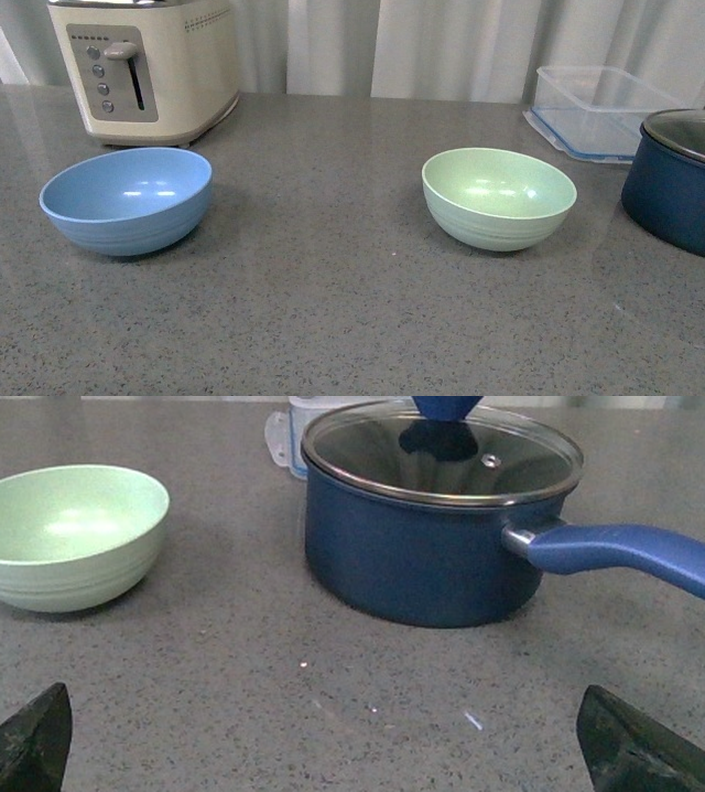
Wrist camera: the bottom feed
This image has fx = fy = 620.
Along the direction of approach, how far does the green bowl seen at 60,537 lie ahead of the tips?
30.3 centimeters

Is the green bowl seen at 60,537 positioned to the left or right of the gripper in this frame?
left

